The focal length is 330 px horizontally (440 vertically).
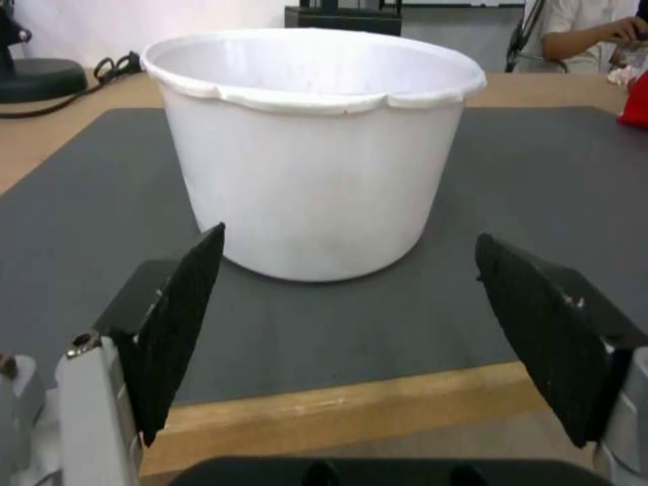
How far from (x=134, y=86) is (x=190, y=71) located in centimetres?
40.8

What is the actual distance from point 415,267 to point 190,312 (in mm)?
166

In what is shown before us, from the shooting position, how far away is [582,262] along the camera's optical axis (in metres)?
0.248

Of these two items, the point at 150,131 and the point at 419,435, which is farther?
the point at 150,131

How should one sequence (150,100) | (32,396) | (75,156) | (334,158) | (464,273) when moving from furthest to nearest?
(150,100) → (75,156) → (464,273) → (334,158) → (32,396)

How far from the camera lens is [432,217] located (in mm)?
284

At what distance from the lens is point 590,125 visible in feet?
1.671

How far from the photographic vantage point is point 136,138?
381 millimetres

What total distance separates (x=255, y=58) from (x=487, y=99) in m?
0.475

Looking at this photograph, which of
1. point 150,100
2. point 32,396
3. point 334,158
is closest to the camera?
point 32,396

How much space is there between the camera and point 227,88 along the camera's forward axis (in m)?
0.148

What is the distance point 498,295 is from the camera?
0.118 meters

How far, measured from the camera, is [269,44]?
32.4cm

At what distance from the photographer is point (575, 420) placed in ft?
0.289

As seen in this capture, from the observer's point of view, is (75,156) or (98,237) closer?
(98,237)

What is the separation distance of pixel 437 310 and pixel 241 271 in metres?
0.126

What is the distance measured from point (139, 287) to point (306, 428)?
9.8cm

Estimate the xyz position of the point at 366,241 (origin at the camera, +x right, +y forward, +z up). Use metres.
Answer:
(0.026, 0.200, 0.002)

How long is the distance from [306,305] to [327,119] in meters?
0.086

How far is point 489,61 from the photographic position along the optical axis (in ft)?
9.784

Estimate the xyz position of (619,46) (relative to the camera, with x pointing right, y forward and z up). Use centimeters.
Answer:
(139.0, 155.4, 70.4)

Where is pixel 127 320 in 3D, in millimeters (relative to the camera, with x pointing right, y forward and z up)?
(-48, 80, -14)
